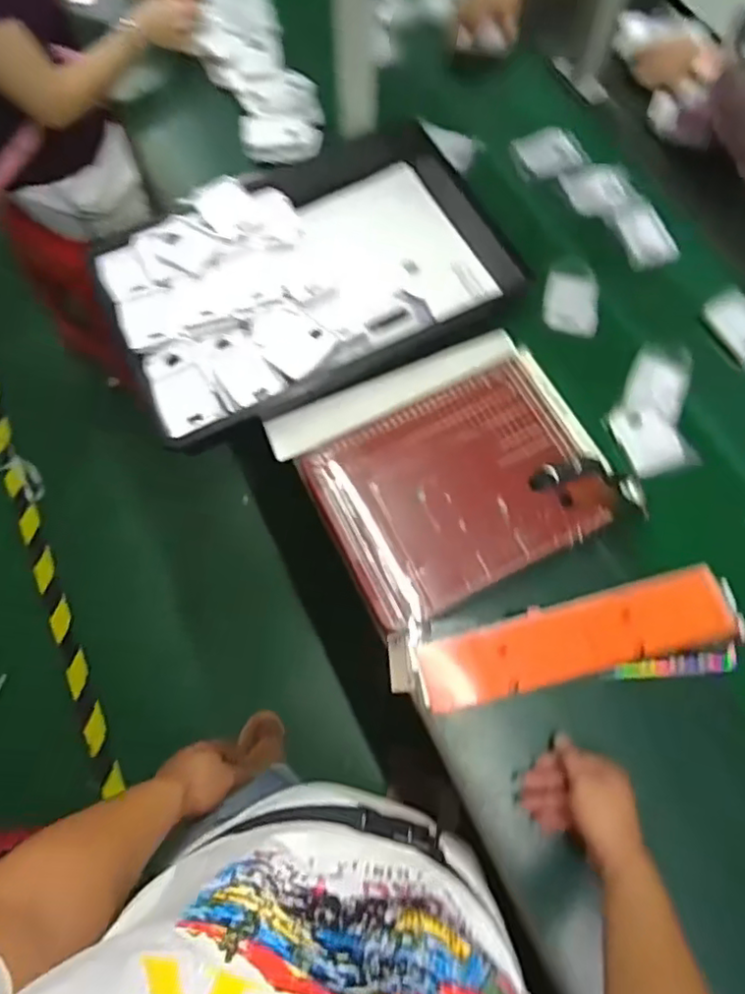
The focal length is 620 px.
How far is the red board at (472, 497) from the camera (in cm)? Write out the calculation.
Edge pixels: (341, 550), (583, 426)
Actual size ≈ 34.4 cm
Size in the image = sqrt((583 - 341)^2 + (550 - 426)^2) = 272 px
Distance = focal length * actual size / size in the image = 620 * 34.4 / 272 = 78.4 cm
